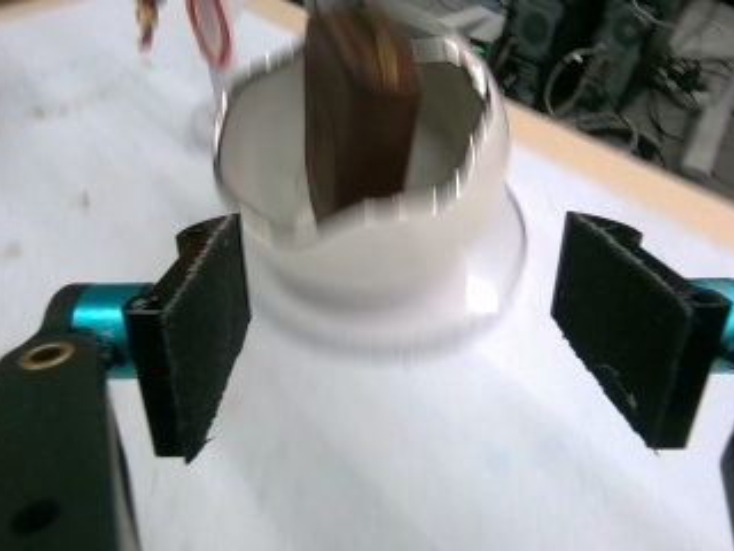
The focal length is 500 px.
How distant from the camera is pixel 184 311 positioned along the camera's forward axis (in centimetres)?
8.0

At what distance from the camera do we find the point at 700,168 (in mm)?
1221

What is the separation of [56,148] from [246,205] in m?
0.225

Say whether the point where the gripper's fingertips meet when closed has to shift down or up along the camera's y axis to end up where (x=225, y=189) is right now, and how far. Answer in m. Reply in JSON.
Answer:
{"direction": "up", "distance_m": 0.045}

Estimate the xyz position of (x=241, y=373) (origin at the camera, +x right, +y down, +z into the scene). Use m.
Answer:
(-0.058, 0.045, 0.231)

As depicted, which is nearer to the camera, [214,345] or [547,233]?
[214,345]

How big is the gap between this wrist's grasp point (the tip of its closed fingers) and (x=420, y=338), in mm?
124

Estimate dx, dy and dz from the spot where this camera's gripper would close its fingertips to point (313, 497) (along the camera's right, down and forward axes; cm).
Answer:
(-2.9, 8.0, 8.5)

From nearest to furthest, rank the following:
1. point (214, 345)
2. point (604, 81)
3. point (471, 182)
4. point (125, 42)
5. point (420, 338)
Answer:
point (214, 345)
point (471, 182)
point (420, 338)
point (125, 42)
point (604, 81)

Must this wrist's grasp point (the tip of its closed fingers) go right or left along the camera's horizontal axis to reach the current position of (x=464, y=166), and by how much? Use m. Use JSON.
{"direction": "right", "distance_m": 0.028}

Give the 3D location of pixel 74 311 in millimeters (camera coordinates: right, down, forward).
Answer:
(-49, 6, 82)

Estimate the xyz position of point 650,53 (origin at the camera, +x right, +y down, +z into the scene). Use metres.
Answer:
(0.813, -0.636, 1.430)

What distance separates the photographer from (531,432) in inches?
8.62

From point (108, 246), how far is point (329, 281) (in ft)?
0.483

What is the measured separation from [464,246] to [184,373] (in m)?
0.153

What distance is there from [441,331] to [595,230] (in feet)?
0.472

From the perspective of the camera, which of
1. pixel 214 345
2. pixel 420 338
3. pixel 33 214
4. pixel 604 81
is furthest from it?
pixel 604 81

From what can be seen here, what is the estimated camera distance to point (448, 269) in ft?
0.861

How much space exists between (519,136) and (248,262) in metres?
0.230

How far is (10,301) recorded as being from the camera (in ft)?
0.830

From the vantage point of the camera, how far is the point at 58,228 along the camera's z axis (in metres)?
0.289

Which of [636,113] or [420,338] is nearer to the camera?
[420,338]

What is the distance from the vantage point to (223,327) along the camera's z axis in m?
0.096

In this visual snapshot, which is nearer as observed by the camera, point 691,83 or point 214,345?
point 214,345

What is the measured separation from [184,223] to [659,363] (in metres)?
0.268

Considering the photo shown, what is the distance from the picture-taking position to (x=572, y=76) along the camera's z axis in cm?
147.6

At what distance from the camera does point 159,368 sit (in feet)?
0.246
